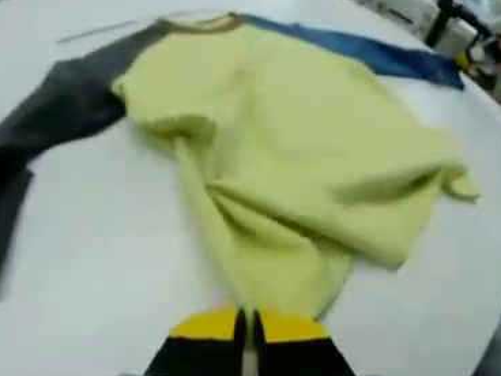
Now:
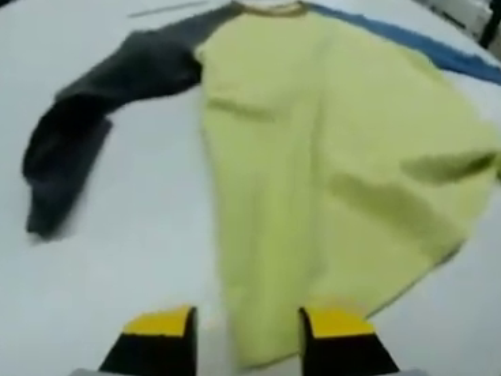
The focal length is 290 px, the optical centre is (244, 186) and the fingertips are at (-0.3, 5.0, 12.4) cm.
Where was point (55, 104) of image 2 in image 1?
out of view
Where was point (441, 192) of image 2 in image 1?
[383, 211]
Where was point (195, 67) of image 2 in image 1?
[117, 100]
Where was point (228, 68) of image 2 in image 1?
[152, 97]
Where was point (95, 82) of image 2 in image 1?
[14, 129]
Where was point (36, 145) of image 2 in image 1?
out of view
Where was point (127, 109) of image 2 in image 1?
[48, 155]
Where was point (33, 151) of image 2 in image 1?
out of view
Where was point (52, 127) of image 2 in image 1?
out of view
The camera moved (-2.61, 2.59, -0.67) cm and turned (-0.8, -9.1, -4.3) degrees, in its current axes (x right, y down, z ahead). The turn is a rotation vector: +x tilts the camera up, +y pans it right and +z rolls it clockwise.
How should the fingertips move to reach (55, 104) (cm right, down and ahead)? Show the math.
Same point in image 1: out of view, so can't triangulate
Depth by eye ~ 18.3 cm
Right of the camera ~ -14.6 cm
Down from the camera ~ -6.3 cm
Offset = (right, down, depth) - fingertips = (-14.6, -6.3, 18.3) - (-0.3, 5.0, 12.4) = (-14.3, -11.3, 5.9) cm
If I closed now, would that point be between the fingertips? no
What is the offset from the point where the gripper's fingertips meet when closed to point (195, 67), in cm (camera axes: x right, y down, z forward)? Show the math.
Same point in image 1: (117, 100)
Lens distortion: noticeable, but triangulation still works here
Corrected for the turn = (117, 100) rotated by (0.8, 9.1, 4.3) degrees = (175, 93)
Disparity in y = 93 - 67 = 26 px
Pixels from centre = 93 - 186 = -93 px
Depth = (focal length * move down - pixels from centre * move ahead) / disparity = (290 * 2.59 - (-93) * (-0.67)) / 26 = (751.1 - 62.31) / 26 = 688.79 / 26 = 26.5 cm
Right of the camera ~ -4.8 cm
Down from the camera ~ -11.7 cm
Offset = (right, down, depth) - fingertips = (-4.8, -11.7, 26.5) - (-0.3, 5.0, 12.4) = (-4.5, -16.7, 14.1) cm
If I closed now, would that point be between the fingertips? no
